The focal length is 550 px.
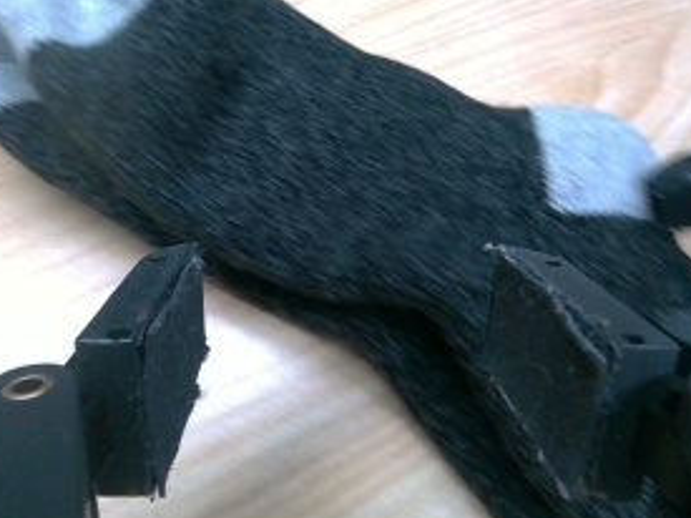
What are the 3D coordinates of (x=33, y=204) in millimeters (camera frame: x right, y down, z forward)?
(-113, -20, 188)

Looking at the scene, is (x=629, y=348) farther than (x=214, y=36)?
No

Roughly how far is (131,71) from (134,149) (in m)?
0.029

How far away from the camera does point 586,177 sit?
227 millimetres

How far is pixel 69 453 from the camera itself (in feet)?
0.181

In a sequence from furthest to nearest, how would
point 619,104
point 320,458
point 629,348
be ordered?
point 619,104, point 320,458, point 629,348

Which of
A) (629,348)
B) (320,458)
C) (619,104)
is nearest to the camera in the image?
(629,348)

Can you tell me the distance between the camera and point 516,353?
97mm

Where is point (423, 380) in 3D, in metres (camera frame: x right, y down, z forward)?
(0.027, 0.043, 0.197)

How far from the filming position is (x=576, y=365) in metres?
0.080

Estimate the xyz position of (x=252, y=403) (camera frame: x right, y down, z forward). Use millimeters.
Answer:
(-31, 48, 181)

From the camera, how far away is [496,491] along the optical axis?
18.9 centimetres

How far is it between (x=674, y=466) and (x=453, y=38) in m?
0.285

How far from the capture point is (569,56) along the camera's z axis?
1.067ft

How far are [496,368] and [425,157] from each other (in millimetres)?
122

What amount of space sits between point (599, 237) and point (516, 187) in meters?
0.036

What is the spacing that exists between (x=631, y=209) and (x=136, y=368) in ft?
0.694

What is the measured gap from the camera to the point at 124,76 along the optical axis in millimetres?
183

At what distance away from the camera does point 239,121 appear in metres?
0.201

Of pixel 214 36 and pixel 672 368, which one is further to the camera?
pixel 214 36

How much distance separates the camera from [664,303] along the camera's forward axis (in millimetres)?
213

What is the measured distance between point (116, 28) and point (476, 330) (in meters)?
0.165

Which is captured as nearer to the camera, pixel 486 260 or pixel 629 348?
pixel 629 348
